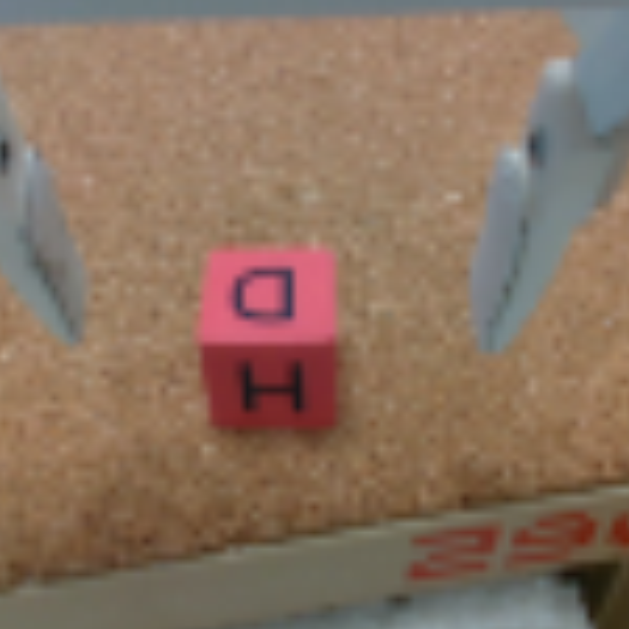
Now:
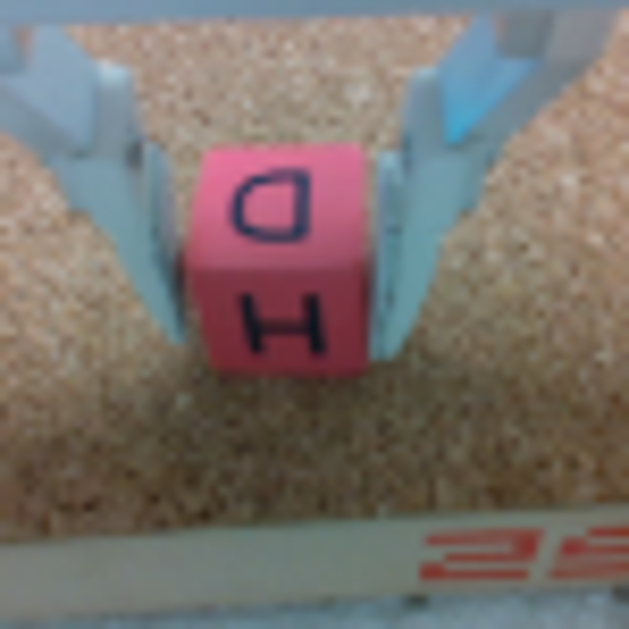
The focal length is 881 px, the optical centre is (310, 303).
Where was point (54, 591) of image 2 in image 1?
[110, 620]
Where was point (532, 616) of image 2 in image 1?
[494, 602]
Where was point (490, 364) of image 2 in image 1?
[446, 401]
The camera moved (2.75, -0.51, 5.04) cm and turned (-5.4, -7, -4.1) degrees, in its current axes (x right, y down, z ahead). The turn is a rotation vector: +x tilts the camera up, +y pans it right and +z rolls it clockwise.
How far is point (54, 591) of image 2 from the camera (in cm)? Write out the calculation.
In image 1: (110, 620)
Lens distortion: small
With the camera's turn undone = (110, 620) rotated by (5.4, 7, 4.1) degrees = (207, 513)
Shift in x = 207 - 54 = 153 px
Pixels from centre = 207 - 310 = -103 px
Depth = (focal length × move right - pixels from centre × move ahead) / shift = (881 × 2.75 - (-103) × 5.04) / 153 = (2422.75 - (-519.12)) / 153 = 2941.87 / 153 = 19.2 cm
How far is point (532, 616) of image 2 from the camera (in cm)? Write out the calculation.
In image 1: (494, 602)
Lens distortion: small
With the camera's turn undone = (494, 602) rotated by (5.4, 7, 4.1) degrees = (584, 536)
Shift in y = 536 - 616 = -80 px
Pixels from centre = 536 - 303 = 233 px
Depth = (focal length × move down - pixels from centre × move ahead) / shift = (881 × (-0.51) - 233 × 5.04) / (-80) = (-449.31 - 1174.32) / (-80) = -1623.63 / (-80) = 20.3 cm
